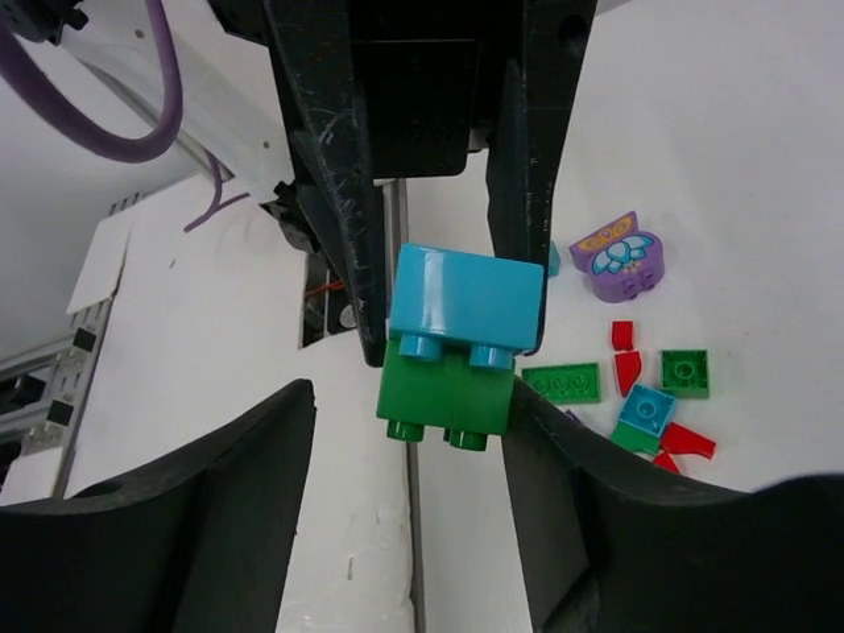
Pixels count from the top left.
Q1. Which do the jaws come closer to, the green brick near (x=683, y=368) or the teal lego near (x=462, y=300)?
[1] the green brick
[2] the teal lego
A1. [2] the teal lego

